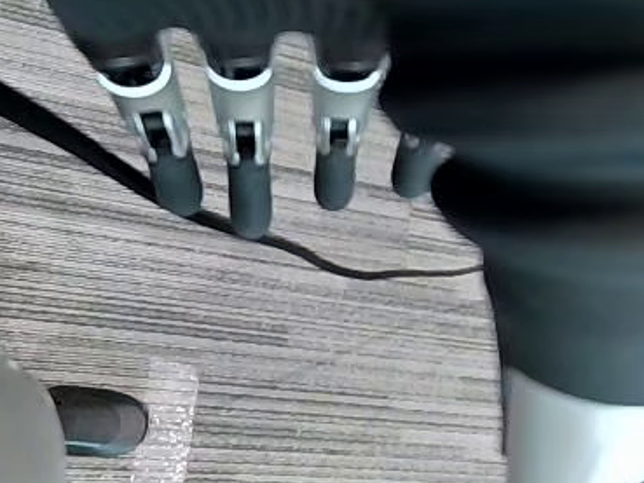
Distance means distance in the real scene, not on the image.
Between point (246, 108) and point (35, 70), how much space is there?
1.676 ft

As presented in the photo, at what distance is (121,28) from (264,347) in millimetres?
523

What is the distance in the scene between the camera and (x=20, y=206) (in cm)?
53.7

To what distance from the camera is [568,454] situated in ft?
0.285

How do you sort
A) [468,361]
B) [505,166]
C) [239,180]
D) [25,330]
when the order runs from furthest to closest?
1. [468,361]
2. [25,330]
3. [239,180]
4. [505,166]

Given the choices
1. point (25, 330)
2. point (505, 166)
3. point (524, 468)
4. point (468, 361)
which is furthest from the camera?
point (468, 361)

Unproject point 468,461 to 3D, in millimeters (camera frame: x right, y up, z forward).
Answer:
(184, -276, 641)

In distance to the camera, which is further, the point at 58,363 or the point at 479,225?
the point at 58,363

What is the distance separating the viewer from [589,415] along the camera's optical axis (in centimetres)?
8.2

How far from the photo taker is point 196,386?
555 millimetres

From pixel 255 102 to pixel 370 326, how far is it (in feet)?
1.704

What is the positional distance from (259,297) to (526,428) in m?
0.516

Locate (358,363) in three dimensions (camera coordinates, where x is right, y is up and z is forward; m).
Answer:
(0.044, -0.148, 0.626)

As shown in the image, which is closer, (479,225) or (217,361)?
(479,225)

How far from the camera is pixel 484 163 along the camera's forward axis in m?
0.068

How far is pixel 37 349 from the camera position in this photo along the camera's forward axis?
0.511 metres

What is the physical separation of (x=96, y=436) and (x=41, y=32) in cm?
41.7

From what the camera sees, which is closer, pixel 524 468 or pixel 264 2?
pixel 264 2

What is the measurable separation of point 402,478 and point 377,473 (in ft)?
0.107

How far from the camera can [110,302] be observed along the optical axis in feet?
1.778

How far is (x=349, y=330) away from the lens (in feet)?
2.068

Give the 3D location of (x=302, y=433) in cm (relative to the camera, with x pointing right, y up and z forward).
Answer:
(-2.2, -22.1, 58.6)

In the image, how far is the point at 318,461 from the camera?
58.6 cm
